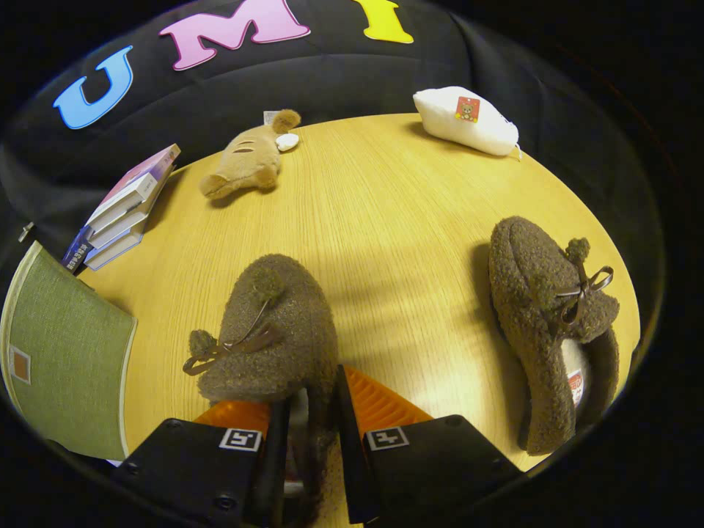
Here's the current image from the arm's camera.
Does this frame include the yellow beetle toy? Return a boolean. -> false
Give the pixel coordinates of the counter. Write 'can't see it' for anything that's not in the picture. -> <397, 183>
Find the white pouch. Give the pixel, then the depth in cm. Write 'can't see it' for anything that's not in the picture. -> <467, 121>, 27.0 cm
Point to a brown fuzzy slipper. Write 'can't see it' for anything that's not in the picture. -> <269, 326>
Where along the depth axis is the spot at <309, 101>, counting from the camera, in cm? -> 49.6
